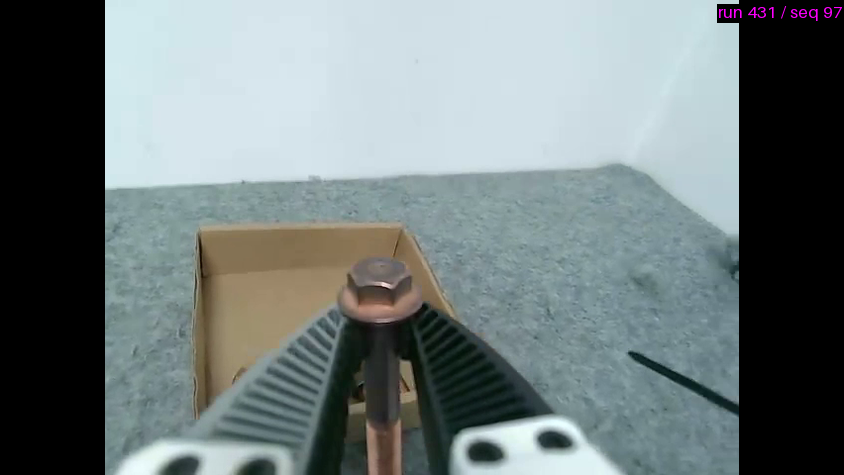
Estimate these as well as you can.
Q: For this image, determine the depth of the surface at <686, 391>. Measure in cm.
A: 36 centimeters
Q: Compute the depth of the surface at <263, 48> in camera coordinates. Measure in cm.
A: 37 centimeters
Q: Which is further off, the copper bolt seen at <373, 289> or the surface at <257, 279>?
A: the surface at <257, 279>
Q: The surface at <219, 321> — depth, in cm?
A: 29 centimeters
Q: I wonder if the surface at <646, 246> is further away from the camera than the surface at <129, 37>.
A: yes
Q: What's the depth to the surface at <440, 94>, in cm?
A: 48 centimeters
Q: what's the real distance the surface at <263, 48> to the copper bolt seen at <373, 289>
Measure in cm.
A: 34 centimeters
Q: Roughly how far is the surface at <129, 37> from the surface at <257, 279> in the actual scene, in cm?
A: 20 centimeters
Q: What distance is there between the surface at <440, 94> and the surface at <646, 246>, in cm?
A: 30 centimeters
